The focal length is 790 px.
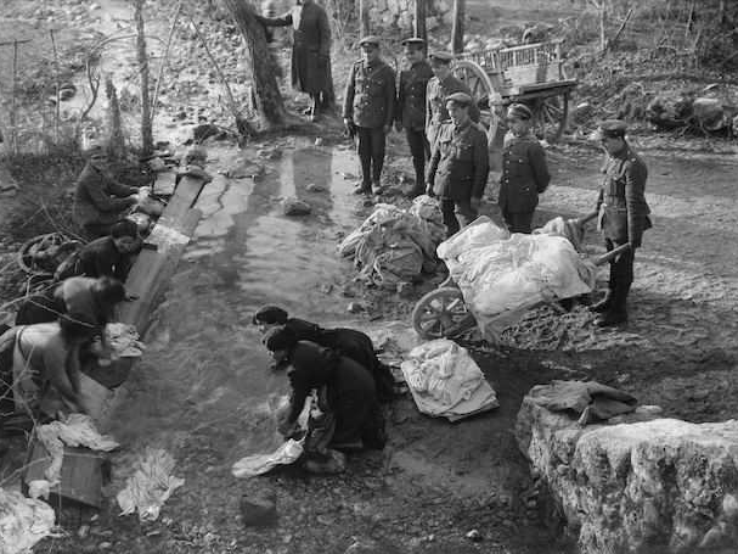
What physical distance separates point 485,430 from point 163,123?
7.59 m

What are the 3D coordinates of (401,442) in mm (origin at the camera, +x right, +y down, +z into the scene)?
(230, 1156, 5535)

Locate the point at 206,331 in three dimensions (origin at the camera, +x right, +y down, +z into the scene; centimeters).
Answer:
(-139, 47, 674)

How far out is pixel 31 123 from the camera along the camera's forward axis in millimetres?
10307

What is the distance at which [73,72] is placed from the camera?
44.2 feet

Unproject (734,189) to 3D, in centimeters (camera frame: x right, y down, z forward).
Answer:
(401, -96, 867)

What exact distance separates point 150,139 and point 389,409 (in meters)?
5.84

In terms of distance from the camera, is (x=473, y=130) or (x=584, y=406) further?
(x=473, y=130)

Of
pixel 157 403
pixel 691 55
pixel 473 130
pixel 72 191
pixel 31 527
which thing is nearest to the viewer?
pixel 31 527

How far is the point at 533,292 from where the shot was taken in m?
5.61

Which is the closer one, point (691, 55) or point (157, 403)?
point (157, 403)

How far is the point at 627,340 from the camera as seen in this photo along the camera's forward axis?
6249 millimetres

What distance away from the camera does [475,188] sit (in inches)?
281

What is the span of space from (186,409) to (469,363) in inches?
83.9

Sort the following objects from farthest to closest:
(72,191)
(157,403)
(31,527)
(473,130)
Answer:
(72,191) > (473,130) > (157,403) > (31,527)

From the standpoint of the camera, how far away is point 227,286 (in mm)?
7355

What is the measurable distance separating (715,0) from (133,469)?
10.4 meters

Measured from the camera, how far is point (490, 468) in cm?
531

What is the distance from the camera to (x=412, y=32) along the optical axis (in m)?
13.5

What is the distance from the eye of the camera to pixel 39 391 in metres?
5.45

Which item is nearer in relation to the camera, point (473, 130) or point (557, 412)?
point (557, 412)

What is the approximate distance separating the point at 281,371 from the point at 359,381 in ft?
3.57

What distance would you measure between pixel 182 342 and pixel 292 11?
5824 mm
